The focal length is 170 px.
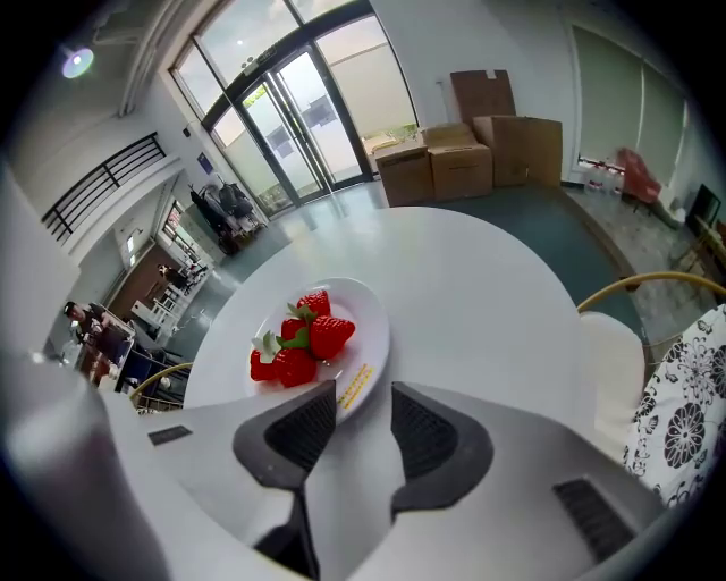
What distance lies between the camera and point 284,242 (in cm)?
220.4

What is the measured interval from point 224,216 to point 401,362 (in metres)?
3.811

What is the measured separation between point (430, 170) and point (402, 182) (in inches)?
10.72

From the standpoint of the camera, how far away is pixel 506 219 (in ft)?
3.419

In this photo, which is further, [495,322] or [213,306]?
[213,306]

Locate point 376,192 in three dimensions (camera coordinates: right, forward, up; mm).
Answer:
(178, 2125, 1423)

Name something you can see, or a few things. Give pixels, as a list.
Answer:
- strawberries (297, 346)
- plate (366, 322)

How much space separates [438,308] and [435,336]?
0.098 ft

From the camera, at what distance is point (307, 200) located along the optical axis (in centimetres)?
300.2

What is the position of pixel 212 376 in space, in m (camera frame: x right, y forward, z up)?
(-0.235, 0.203, -0.124)

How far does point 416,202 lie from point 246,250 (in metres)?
3.012

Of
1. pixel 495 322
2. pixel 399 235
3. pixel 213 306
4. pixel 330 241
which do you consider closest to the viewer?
pixel 495 322

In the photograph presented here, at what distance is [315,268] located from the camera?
0.876ft

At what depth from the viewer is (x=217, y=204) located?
7.556 feet

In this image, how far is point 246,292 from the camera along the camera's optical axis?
29.8 centimetres

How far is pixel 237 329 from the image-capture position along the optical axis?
24.6cm

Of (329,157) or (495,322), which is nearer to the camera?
(495,322)

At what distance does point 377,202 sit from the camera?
6.186ft
